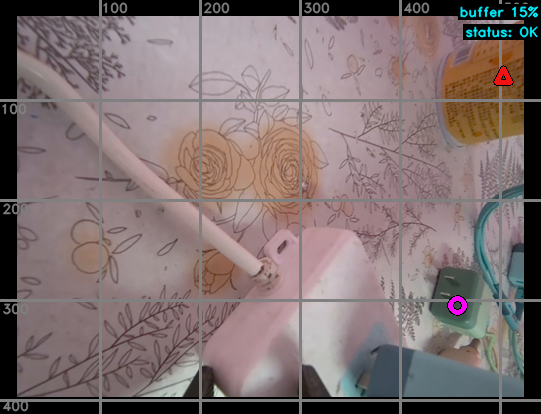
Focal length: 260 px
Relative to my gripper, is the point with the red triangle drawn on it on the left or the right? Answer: right
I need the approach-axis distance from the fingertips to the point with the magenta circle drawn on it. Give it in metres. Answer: 0.093
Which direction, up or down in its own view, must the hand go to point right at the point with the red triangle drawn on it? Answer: up
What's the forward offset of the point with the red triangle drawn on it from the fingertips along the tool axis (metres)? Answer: 0.136
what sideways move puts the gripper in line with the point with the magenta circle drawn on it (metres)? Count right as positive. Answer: +0.155
